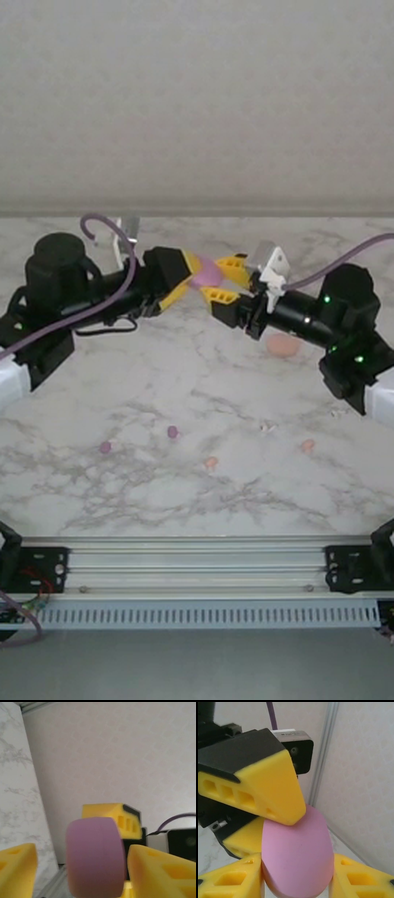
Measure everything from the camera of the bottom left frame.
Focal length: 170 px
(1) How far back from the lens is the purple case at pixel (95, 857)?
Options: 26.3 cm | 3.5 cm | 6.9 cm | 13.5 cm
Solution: 6.9 cm
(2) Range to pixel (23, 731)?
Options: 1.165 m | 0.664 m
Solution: 0.664 m
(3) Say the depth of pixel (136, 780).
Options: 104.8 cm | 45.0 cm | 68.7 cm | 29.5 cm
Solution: 68.7 cm
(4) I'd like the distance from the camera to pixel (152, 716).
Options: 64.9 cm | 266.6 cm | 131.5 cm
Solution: 64.9 cm
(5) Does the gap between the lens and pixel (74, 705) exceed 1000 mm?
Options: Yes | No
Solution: No
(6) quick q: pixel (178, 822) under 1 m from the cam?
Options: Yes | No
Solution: Yes
